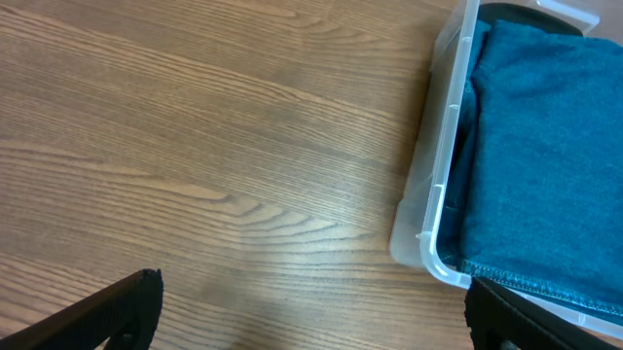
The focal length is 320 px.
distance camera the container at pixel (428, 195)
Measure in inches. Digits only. 10.5
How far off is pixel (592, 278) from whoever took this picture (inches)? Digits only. 10.6
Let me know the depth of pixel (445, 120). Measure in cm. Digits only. 28.7
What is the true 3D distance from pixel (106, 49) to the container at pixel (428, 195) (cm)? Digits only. 43.1
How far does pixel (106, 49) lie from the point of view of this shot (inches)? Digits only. 16.0
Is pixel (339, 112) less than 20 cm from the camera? no
